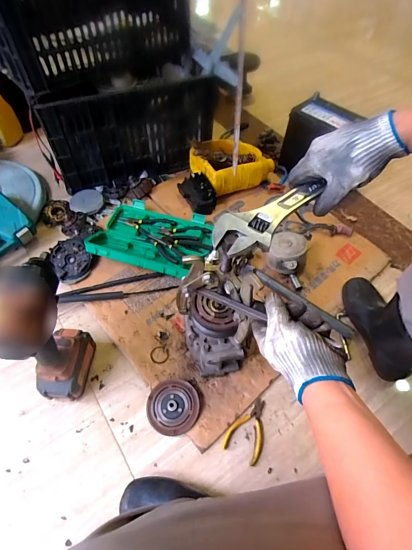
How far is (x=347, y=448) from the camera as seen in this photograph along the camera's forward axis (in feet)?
0.89

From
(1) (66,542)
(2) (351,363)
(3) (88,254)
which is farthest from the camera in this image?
(3) (88,254)

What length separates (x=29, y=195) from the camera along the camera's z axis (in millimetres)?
895

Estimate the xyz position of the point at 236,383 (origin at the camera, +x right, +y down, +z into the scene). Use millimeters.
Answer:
(64, 226, 673)

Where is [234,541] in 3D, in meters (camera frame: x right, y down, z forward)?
(0.017, 0.161, 0.194)

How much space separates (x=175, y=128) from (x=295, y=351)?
32.39 inches

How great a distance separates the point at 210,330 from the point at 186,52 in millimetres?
828

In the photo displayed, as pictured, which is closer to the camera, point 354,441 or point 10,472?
point 354,441

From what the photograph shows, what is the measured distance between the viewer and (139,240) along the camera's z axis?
83.7 cm

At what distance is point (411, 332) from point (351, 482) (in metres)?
0.42

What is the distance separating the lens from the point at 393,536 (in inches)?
8.33

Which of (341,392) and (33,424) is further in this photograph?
(33,424)

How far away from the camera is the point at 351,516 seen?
24.3 centimetres

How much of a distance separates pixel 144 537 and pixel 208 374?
499mm

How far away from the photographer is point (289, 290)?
779mm

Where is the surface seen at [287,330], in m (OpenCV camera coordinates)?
(0.092, 0.062, 0.363)

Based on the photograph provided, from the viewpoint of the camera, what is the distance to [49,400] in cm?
64.3

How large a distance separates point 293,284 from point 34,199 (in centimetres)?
73.7

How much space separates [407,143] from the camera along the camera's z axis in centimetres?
37.3

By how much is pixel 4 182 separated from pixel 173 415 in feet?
2.61

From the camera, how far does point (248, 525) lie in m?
0.21

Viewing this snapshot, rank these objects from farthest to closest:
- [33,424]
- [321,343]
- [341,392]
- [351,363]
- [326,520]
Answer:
[351,363] > [33,424] > [321,343] > [341,392] > [326,520]

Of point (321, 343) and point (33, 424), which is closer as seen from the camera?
point (321, 343)
